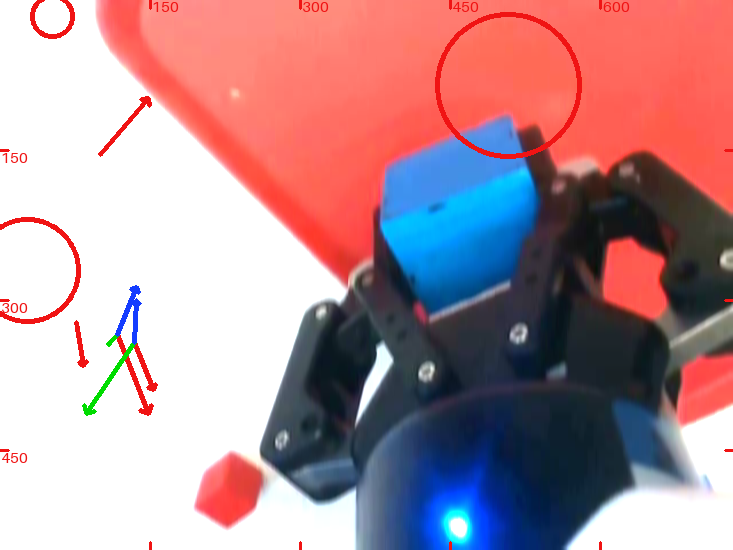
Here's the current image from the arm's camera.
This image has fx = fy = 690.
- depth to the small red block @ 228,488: 42 cm
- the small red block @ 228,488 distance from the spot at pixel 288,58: 25 cm
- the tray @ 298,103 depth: 33 cm
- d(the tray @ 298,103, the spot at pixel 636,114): 16 cm
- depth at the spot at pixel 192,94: 33 cm
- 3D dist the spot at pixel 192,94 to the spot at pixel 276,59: 4 cm
